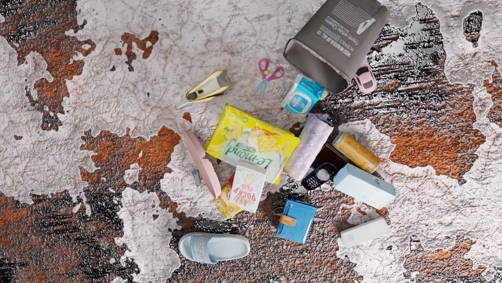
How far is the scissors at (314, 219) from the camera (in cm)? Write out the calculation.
Opposite edges: (273, 208), (320, 210)
Physical size across the line of sight ≈ 15.6 cm
Size in the image = √((320 - 273)² + (210 - 208)²) = 47 px
Focal length ≈ 360 px
Depth = focal length × physical size / size in the image = 360 × 15.6 / 47 = 119.5 cm
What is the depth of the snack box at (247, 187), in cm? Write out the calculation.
Opposite edges: (253, 164), (241, 208)
Physical size across the line of sight ≈ 13.0 cm
Size in the image = √((253 - 241)² + (208 - 164)²) = 46 px
Depth = focal length × physical size / size in the image = 360 × 13.0 / 46 = 101.7 cm
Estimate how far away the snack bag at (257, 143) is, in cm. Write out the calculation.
Opposite edges: (215, 128), (286, 161)
Physical size across the line of sight ≈ 22.4 cm
Size in the image = √((286 - 215)² + (161 - 128)²) = 78 px
Depth = focal length × physical size / size in the image = 360 × 22.4 / 78 = 103.4 cm
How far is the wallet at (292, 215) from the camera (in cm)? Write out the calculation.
Opposite edges: (302, 201), (289, 239)
Physical size across the line of sight ≈ 13.0 cm
Size in the image = √((302 - 289)² + (239 - 201)²) = 40 px
Depth = focal length × physical size / size in the image = 360 × 13.0 / 40 = 117.0 cm
